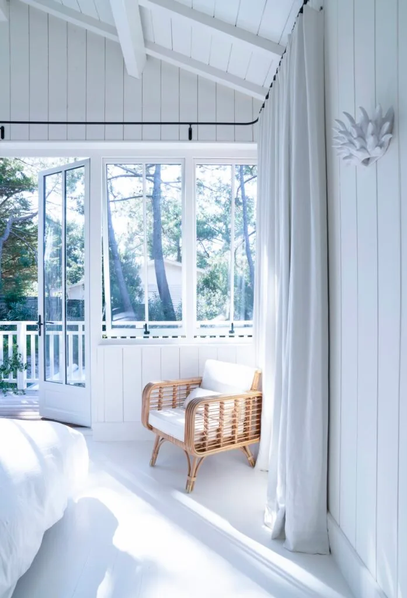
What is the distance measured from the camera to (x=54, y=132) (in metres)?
3.28

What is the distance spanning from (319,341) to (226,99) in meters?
2.36

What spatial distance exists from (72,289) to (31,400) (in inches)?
74.9

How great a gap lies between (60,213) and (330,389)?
2790mm

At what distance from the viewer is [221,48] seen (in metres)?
2.90

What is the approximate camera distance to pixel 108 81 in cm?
329

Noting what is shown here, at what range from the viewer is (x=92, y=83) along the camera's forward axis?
3.28 meters

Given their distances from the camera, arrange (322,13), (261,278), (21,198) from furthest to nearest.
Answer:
(21,198), (261,278), (322,13)

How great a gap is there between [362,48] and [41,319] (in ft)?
10.5

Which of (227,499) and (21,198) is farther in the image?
(21,198)

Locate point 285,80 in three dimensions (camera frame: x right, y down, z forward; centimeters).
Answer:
(45, -120, 222)

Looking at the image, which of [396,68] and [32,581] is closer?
[396,68]

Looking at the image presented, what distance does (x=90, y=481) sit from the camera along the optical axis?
102 inches

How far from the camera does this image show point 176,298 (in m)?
3.49

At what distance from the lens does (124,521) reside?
2131 millimetres

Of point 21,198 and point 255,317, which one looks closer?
point 255,317

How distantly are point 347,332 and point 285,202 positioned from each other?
775 millimetres

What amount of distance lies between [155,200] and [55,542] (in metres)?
2.55

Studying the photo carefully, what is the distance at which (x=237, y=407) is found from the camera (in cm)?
265

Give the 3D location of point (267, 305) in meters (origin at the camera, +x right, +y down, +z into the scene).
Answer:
(0.41, 0.04, 2.56)

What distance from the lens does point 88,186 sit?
3447 millimetres

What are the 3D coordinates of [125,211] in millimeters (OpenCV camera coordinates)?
(-673, -750, 3457)

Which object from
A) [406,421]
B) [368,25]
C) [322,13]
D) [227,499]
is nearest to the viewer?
[406,421]
